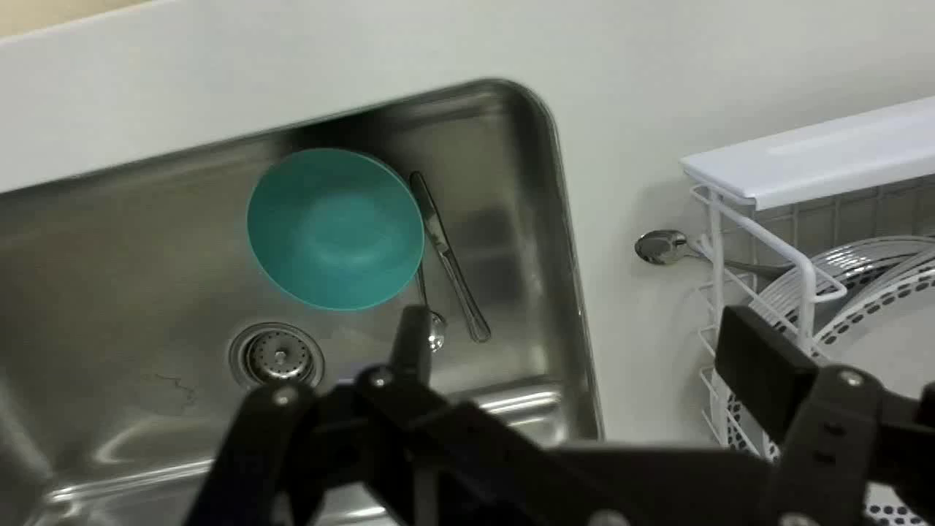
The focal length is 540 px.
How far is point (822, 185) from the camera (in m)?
0.294
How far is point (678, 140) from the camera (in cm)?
41.9
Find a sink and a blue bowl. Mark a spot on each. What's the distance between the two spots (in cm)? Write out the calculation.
Sink: pixel (131, 293), depth ≈ 61.8 cm
Blue bowl: pixel (336, 231), depth ≈ 59.2 cm
Difference in the image plane ≈ 25.3 cm
Depth difference = 61.8 − 59.2 = 2.6 cm
Total distance = √(difference in the image plane² + depth difference²) = √(25.3² + 2.6²) = 25.4 cm
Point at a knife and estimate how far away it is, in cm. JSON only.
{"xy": [451, 259], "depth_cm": 61.0}
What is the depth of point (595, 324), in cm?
48.4
